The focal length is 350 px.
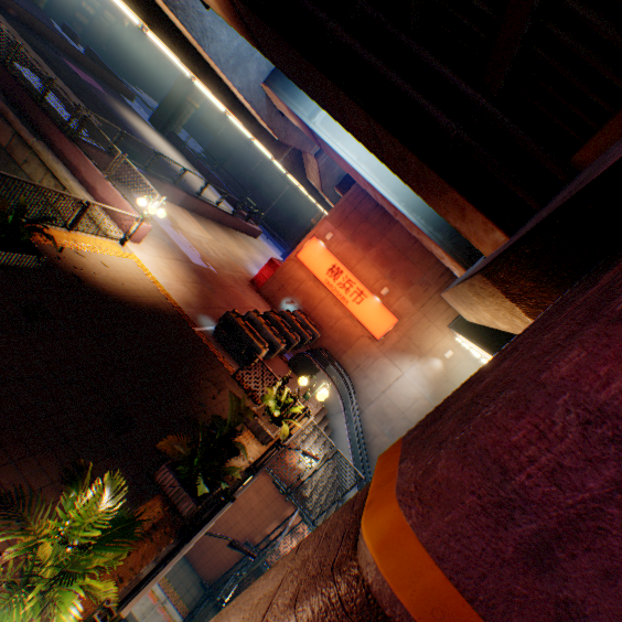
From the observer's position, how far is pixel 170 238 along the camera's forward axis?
17409mm

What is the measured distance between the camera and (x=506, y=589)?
185 centimetres

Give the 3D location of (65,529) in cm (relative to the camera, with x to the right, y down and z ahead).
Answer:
(-254, 227, 376)

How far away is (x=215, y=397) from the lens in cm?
1037

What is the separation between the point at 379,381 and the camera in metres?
19.1

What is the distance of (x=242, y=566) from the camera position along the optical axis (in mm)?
10939

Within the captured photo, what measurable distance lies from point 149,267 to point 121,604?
35.1ft

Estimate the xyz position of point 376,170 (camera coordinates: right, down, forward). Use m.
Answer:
(2.17, -4.60, 11.51)

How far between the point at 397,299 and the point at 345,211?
5676 mm

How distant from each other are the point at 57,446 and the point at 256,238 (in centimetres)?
2835

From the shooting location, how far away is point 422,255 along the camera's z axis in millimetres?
18385

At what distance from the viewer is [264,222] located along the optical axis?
47.4 meters

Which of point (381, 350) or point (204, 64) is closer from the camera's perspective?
point (204, 64)

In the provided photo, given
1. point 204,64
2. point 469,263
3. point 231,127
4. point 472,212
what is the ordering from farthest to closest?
1. point 231,127
2. point 204,64
3. point 469,263
4. point 472,212

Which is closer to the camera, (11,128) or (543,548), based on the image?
(543,548)

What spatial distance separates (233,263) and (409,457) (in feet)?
67.3

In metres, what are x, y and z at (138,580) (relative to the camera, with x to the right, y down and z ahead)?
(-2.63, 4.13, 5.49)

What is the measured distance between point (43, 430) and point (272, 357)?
8.89 meters

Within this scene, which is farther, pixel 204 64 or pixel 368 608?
pixel 204 64

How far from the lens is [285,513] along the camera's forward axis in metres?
11.8

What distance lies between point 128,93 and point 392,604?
50.7m

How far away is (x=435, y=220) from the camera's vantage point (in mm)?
10984

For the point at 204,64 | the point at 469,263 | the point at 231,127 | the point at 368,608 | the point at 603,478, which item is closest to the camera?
the point at 603,478
